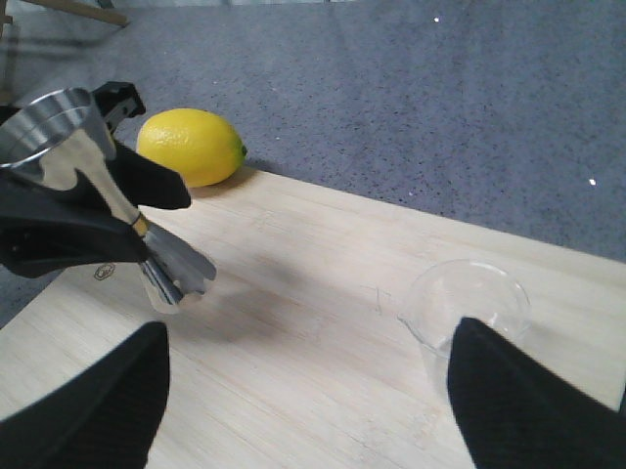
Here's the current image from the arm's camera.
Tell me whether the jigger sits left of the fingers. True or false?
True.
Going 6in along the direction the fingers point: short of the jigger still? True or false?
False.
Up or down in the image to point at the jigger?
Up.
